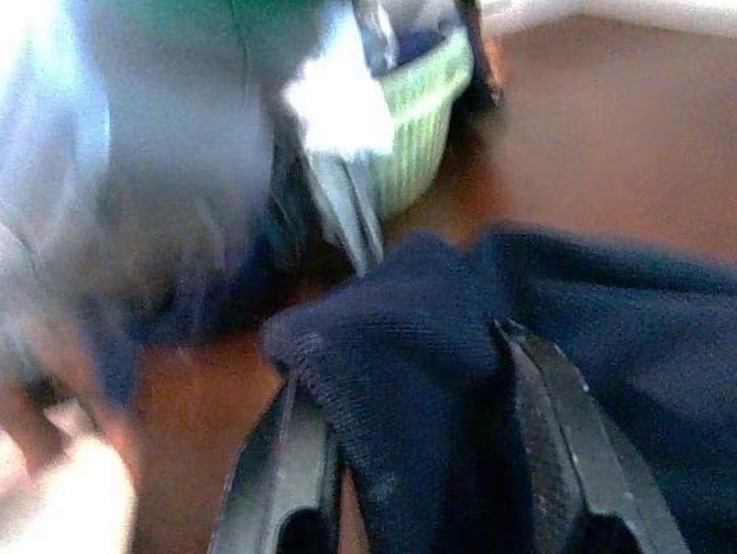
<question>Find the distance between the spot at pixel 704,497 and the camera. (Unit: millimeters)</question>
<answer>Somewhere near 90mm.</answer>
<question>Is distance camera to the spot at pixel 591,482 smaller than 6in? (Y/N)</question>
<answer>Y.</answer>
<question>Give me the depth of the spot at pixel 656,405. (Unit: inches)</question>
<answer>3.8in or so.</answer>
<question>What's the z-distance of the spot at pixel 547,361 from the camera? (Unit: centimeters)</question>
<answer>It's 8.7cm away.</answer>
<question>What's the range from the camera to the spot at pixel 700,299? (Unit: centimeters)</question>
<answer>About 10.1cm from the camera.</answer>
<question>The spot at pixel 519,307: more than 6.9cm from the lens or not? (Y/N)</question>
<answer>Y.</answer>
